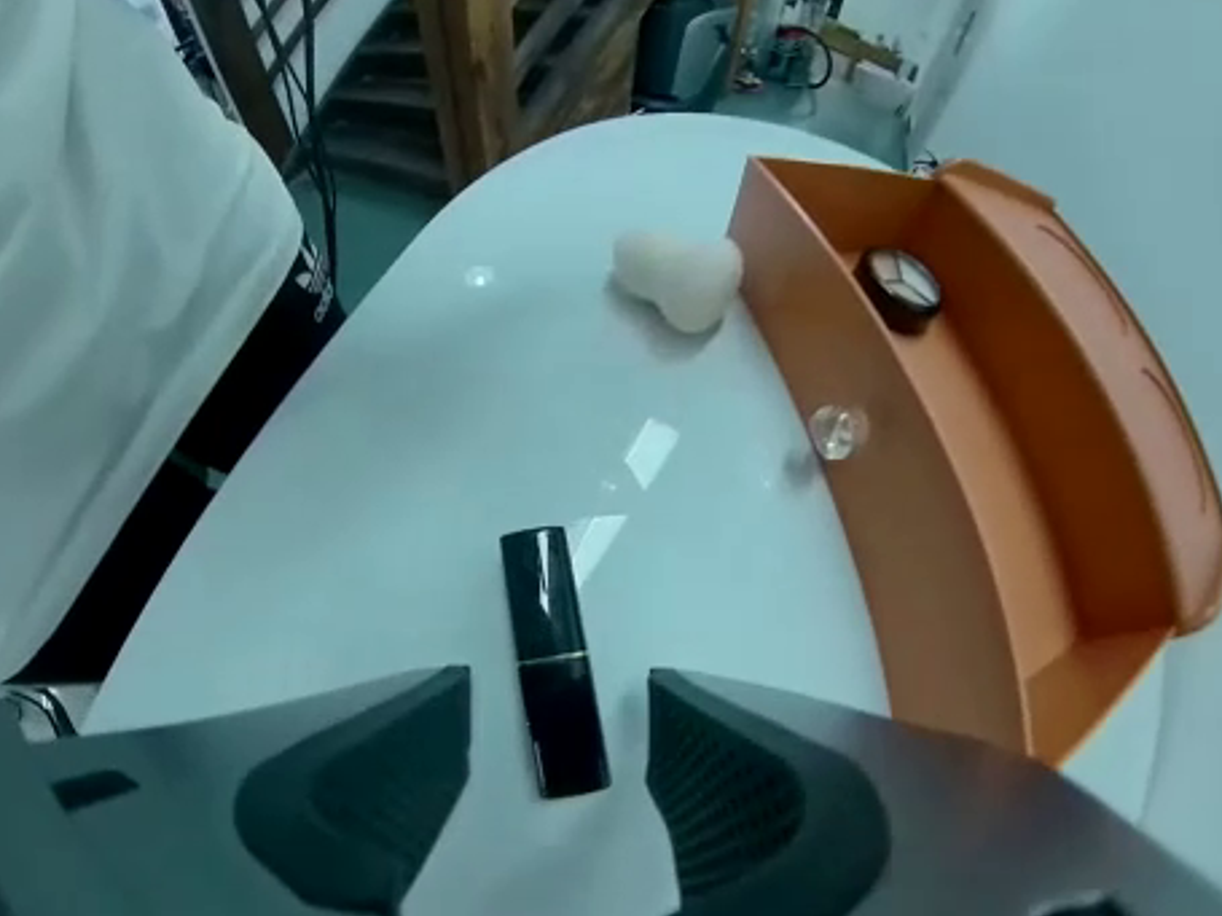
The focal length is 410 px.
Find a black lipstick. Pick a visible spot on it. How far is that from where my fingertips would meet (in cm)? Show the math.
Where the fingertips would meet: at (534, 661), depth: about 10.7 cm
Black lipstick: at (549, 686), depth: about 10.9 cm
Ahead = object depth - fingertip depth = 10.9 - 10.7 = 0.2 cm
Right of the fingertips: about 0.4 cm
Down from the fingertips: about 0.9 cm
Straight-line distance = sqrt(ahead^2 + right^2 + down^2) = sqrt(0.2^2 + 0.4^2 + 0.9^2) = 1.0 cm
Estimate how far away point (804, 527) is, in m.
0.14
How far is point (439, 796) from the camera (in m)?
0.08
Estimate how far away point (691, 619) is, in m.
0.13
